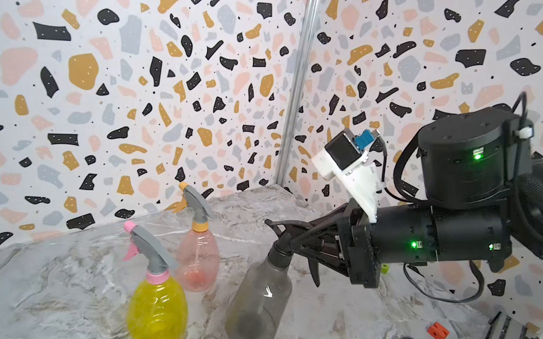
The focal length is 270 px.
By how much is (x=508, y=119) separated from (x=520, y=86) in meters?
0.512

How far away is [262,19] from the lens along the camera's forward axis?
81.0cm

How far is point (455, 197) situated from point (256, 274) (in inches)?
9.75

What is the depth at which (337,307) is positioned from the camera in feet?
1.816

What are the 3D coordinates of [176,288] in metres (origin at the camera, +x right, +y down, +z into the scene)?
(-0.143, 0.168, 0.388)

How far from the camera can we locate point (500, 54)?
0.617 metres

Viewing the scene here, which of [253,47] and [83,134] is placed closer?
[83,134]

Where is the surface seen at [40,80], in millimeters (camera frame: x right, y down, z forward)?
(-428, -152, 505)

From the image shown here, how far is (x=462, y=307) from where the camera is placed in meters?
0.627

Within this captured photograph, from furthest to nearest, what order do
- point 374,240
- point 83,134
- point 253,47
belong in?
point 253,47 → point 83,134 → point 374,240

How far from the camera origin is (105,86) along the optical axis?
1.909 ft

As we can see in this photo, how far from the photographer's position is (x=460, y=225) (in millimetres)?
249

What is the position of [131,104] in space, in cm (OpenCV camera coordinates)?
(-32.2, -13.6, 63.1)

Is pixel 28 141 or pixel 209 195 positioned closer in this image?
pixel 28 141

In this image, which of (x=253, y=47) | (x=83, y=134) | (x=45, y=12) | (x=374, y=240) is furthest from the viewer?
(x=253, y=47)

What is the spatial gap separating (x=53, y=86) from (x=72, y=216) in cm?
27.1

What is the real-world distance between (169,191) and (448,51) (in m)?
0.778

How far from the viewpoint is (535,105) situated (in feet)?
1.909

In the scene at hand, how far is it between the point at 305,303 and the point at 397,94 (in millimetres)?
566

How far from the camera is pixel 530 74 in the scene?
0.585 m

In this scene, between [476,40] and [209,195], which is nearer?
[476,40]

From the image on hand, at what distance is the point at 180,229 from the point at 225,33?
0.491 metres

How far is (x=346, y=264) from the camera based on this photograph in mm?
306
